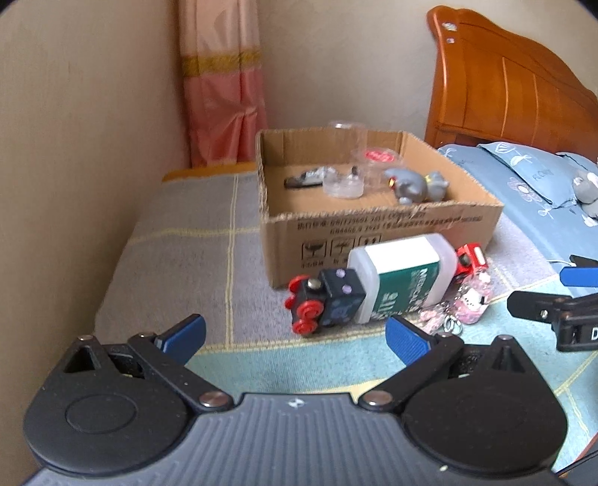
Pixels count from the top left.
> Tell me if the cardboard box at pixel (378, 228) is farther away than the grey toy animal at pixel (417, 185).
No
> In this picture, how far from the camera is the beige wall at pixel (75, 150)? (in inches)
Around 9.6 in
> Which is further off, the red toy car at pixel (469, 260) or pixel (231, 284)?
Pixel (231, 284)
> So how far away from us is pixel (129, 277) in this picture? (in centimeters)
Around 25.6 cm
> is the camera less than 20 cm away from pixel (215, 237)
No
